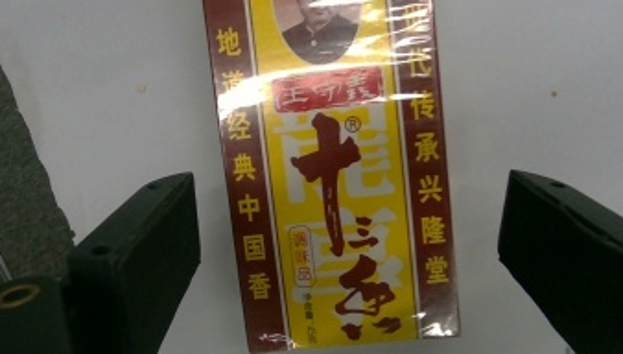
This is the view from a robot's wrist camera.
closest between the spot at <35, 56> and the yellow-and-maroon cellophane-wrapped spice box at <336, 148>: the yellow-and-maroon cellophane-wrapped spice box at <336, 148>
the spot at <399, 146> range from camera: 10.1 centimetres
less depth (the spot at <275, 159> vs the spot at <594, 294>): the spot at <594, 294>
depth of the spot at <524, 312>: 13.3 centimetres
